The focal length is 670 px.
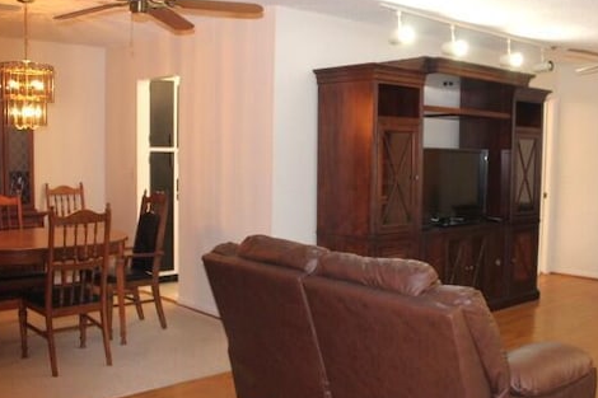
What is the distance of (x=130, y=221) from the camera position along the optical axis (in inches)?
274

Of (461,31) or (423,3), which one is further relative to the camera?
(461,31)

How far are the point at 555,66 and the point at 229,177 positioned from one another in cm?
446

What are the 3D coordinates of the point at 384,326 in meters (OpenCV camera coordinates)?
(0.32, 0.47, 2.47)

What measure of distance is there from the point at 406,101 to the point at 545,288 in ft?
10.0

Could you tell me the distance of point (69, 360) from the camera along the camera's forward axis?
4.51 m

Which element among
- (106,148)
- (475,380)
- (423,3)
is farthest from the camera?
(106,148)

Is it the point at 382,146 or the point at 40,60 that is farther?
the point at 40,60

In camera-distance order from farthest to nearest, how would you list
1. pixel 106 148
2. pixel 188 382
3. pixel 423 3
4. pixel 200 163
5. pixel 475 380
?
pixel 106 148, pixel 200 163, pixel 423 3, pixel 188 382, pixel 475 380

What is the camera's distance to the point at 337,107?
5184mm

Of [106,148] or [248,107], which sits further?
[106,148]

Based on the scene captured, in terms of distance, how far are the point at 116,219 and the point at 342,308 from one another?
16.5 feet

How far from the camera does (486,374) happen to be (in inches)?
93.9

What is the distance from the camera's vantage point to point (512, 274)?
6.25 metres

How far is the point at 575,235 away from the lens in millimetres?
7820

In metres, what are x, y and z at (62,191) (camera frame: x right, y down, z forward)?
(-2.21, -0.07, 6.37)

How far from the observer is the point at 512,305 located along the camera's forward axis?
20.5 ft

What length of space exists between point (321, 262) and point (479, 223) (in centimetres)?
355

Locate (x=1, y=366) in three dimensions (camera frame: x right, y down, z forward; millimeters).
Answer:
(-1911, 1081, 4369)

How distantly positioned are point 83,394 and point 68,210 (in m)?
3.32

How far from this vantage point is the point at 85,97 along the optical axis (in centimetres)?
716

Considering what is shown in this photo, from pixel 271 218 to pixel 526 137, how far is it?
2.70m

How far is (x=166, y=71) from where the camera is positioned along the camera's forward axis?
6238 millimetres
